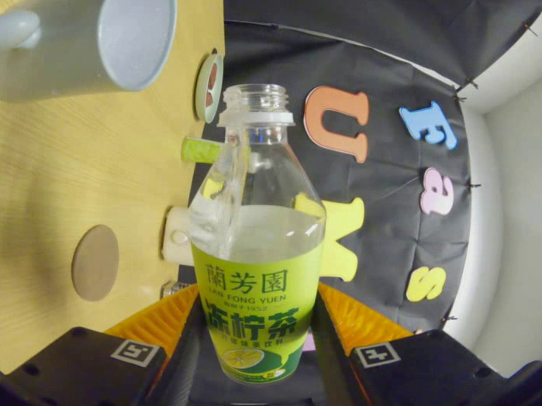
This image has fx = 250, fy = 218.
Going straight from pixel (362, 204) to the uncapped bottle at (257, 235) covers 864 mm.
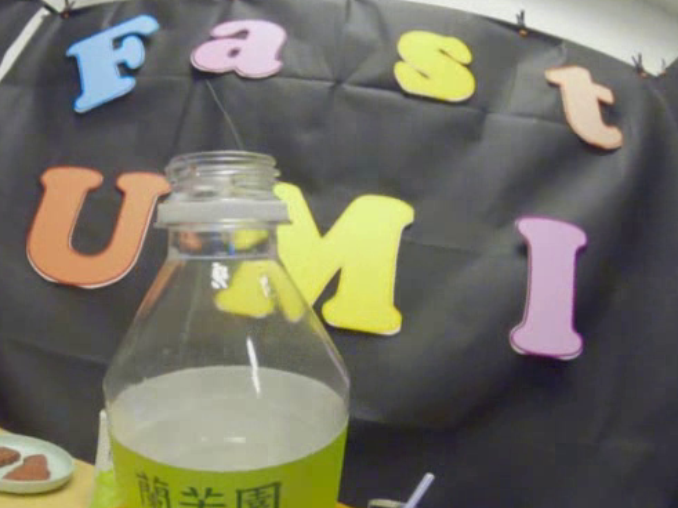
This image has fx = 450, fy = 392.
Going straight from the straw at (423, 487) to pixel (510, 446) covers 277 mm.
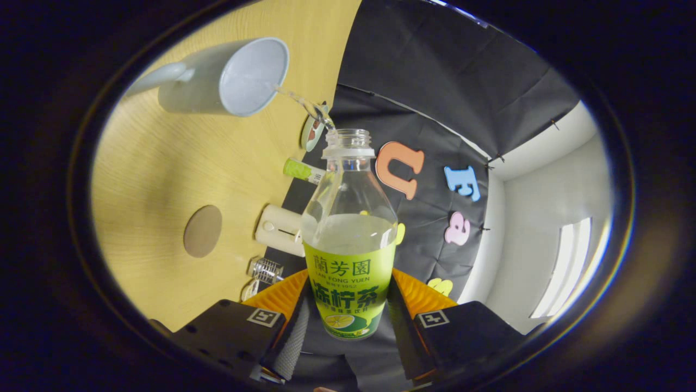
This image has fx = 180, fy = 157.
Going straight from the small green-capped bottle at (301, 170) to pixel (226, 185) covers 283 mm.
